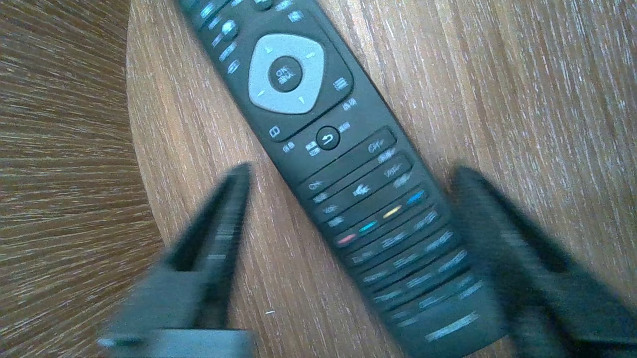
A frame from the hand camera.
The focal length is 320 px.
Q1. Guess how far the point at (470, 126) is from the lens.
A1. It's about 5.3 inches away.

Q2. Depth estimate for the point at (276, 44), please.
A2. Depth: 4.9 inches.

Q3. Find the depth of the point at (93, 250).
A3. I'd estimate 4.9 inches.

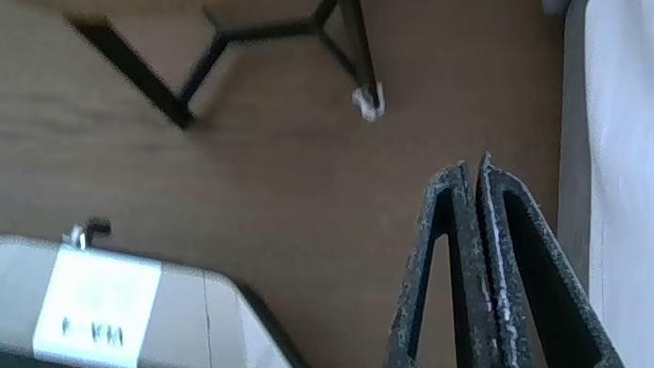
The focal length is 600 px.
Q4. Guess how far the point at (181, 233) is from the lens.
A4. It's about 34.3 inches away.

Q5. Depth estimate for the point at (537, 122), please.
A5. Depth: 33.0 inches.

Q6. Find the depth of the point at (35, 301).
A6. I'd estimate 25.9 inches.

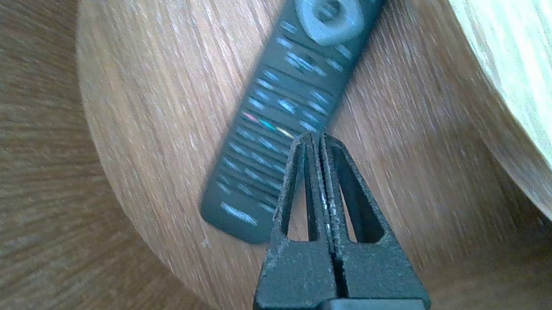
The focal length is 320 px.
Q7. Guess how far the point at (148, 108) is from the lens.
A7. It's about 7.7 inches away.

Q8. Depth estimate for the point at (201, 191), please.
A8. Depth: 7.8 inches.

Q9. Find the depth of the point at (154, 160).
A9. I'd estimate 7.8 inches.

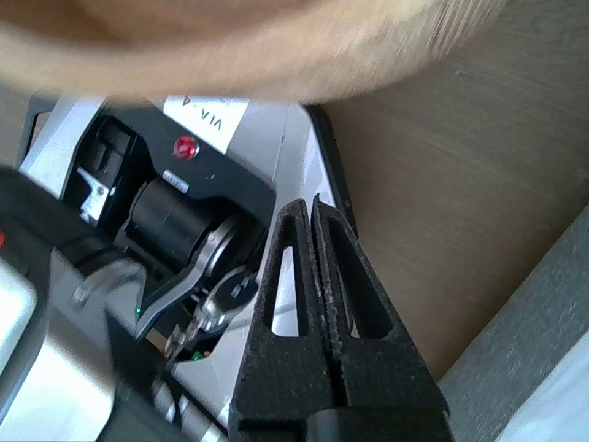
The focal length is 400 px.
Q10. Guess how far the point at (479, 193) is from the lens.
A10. It's about 25.2 inches away.

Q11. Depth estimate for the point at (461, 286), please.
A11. Depth: 26.8 inches.

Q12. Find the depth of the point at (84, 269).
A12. I'd estimate 12.3 inches.

